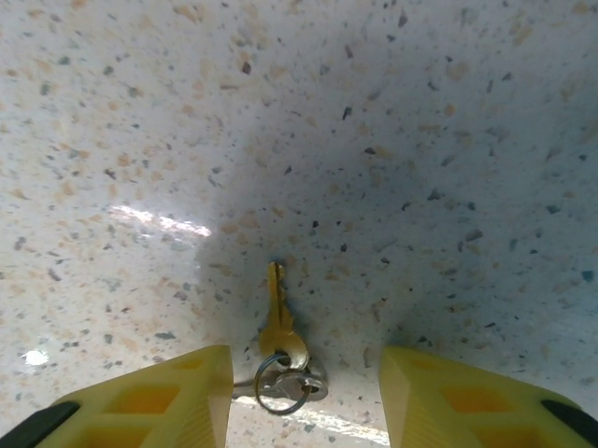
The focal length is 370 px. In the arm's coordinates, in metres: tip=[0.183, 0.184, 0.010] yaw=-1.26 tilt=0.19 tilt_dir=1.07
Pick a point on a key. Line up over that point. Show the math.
Key: pixel (277, 338)
Going straight down, the gripper lands at: (305, 362)
Offset right in the picture ≈ -0.007 m
Offset up in the picture ≈ 0.007 m
Picture right, in the arm's axes = (cos(yaw), sin(yaw)) = (cos(-1.26), sin(-1.26)) = (0.306, -0.952)
Picture up, in the arm's axes = (-sin(yaw), cos(yaw)) = (0.952, 0.306)
Move = offset right × picture right + offset up × picture up = -0.007 × (0.306, -0.952) + 0.007 × (0.952, 0.306) = (0.005, 0.009) m
Target = tip + move = (0.183, 0.184) + (0.005, 0.009) = (0.188, 0.193) m
Distance to move = √(0.005² + 0.009²) = 0.010 m
Lined up to begin with (within 0.02 m)? 0.010 < 0.02, so yes
